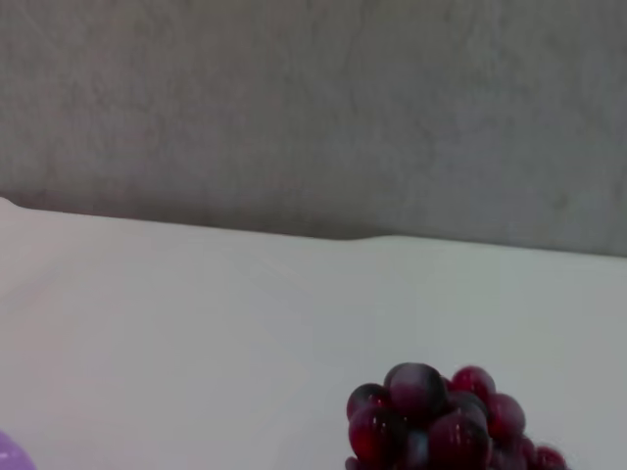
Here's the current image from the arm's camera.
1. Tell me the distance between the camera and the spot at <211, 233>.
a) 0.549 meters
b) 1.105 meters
a)
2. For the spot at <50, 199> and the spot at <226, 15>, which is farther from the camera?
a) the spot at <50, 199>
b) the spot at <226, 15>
a)
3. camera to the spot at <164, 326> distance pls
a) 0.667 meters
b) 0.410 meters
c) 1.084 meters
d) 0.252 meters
b)
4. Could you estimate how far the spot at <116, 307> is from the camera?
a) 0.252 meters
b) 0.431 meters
b)
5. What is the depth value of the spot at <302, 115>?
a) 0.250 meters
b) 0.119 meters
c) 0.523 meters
c)
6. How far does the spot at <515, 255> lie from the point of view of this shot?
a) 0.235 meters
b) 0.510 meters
b)
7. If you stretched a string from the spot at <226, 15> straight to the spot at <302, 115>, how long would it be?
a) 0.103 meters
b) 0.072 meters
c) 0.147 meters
a)
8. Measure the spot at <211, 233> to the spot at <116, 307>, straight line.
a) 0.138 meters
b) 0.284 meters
a)
